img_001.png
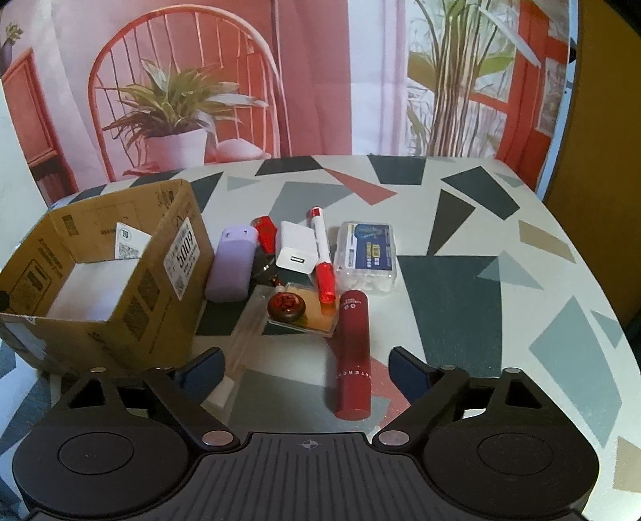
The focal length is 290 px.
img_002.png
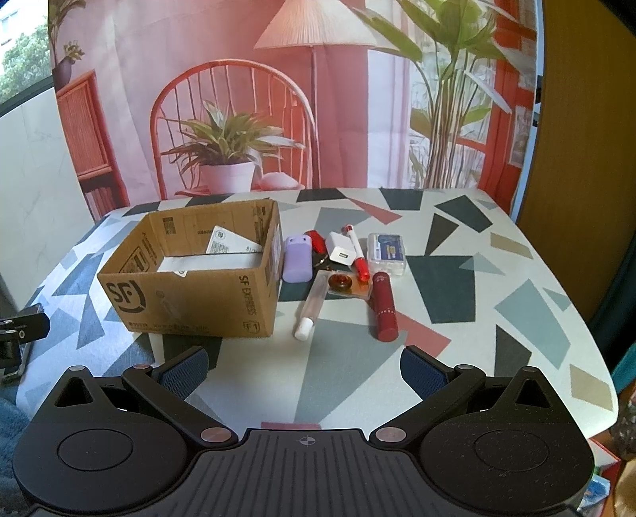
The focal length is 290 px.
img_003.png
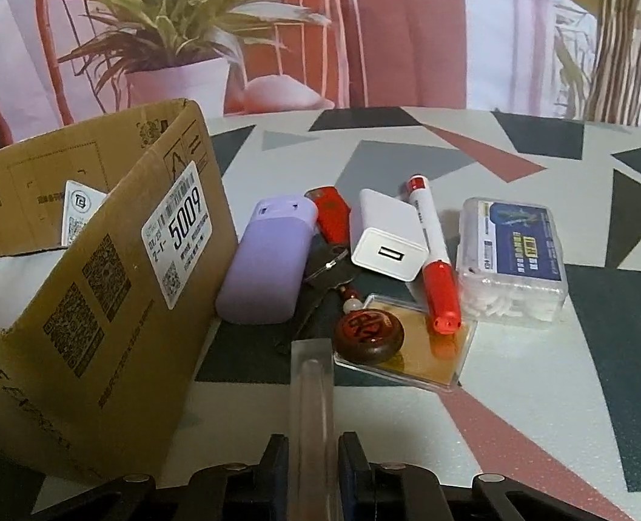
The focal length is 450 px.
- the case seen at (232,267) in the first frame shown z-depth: 282 mm
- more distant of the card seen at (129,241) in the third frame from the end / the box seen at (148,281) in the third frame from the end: the card
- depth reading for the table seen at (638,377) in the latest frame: 174 mm
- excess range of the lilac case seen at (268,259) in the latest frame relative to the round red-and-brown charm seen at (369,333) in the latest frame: 46 mm
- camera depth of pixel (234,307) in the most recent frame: 225 mm
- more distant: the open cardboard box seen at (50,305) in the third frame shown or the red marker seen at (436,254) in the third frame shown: the red marker
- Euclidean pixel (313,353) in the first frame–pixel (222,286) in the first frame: 103 mm
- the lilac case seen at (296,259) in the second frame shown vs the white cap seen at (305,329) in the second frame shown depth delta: 93 mm
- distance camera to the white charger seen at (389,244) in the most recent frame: 232 mm
